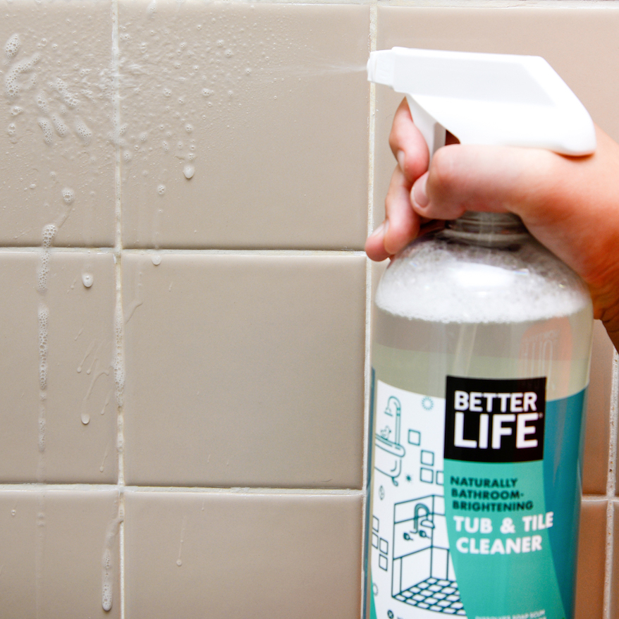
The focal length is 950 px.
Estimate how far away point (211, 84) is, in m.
0.430
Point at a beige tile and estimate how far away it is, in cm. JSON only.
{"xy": [514, 33], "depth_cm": 42.4}
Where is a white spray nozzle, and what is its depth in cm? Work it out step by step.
Pixel: (487, 99)
Edge pixels: (368, 68), (593, 128)
Size in the image = √((593 - 368)² + (128 - 68)²) = 233 px
Physical size ≈ 8.3 cm
Distance from the camera = focal length × physical size / size in the image = 950 × 8.3 / 233 = 33.8 cm
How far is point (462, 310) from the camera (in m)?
0.349
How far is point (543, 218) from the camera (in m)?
0.337
